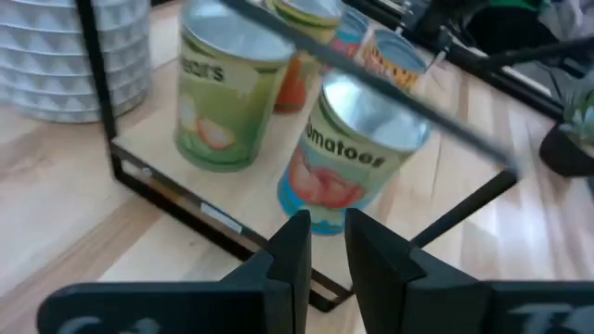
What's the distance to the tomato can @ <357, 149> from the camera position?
The tomato can @ <357, 149> sits about 6.3 inches away.
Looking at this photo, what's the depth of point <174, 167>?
I'd estimate 8.5 inches.
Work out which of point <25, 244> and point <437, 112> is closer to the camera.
Point <437, 112>, by the look of it.
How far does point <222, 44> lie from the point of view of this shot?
6.5 inches from the camera.
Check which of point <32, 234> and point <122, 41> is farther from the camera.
That's point <122, 41>.
